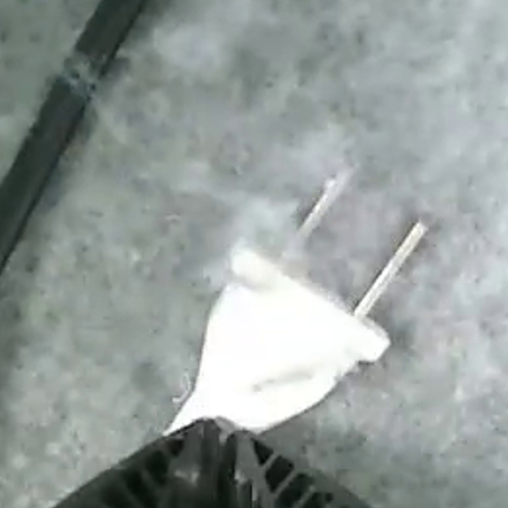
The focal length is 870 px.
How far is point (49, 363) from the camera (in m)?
0.126
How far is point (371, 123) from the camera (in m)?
0.123
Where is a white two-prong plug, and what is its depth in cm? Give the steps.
Location: (282, 334)
Opposite edges: (215, 300), (378, 356)
Size in the image = √((378 - 215)² + (356 - 300)²) = 172 px
Real size ≈ 2.5 cm
Depth = focal length · real size / size in the image = 870 · 2.5 / 172 = 12.6 cm
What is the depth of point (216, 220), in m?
0.125
